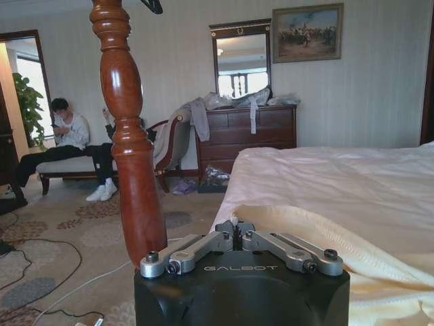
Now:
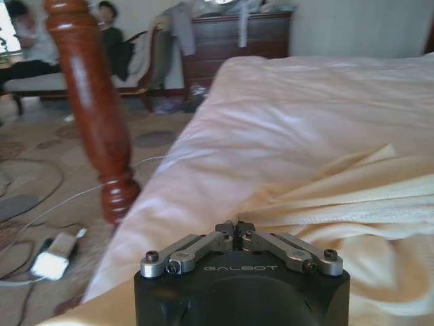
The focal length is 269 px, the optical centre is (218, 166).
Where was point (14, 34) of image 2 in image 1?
[51, 124]
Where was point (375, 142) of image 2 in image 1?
[387, 245]
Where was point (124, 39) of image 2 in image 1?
[146, 127]
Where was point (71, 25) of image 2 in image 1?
[132, 150]
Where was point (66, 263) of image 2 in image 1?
out of view
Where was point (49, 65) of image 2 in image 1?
[78, 150]
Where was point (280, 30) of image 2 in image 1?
[286, 119]
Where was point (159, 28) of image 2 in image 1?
[178, 119]
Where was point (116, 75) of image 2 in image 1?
hidden
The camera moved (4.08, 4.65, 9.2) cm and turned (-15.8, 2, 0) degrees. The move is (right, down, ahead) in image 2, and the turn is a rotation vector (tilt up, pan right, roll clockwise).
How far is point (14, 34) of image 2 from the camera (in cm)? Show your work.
Match in image 1: (51, 124)
Lens distortion: small
Corrected for the turn = (51, 124) rotated by (15.8, -2, 0) degrees = (22, 40)
Disparity in x = 22 - 14 = 8 px, too small to triangulate
Depth by eye ≈ 313.8 cm
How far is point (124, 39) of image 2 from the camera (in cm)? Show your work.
Match in image 1: (146, 127)
Lens distortion: small
Corrected for the turn = (146, 127) rotated by (15.8, -2, 0) degrees = (129, 45)
Disparity in y = 45 - 39 = 6 px, too small to triangulate
Depth by eye ≈ 329.8 cm
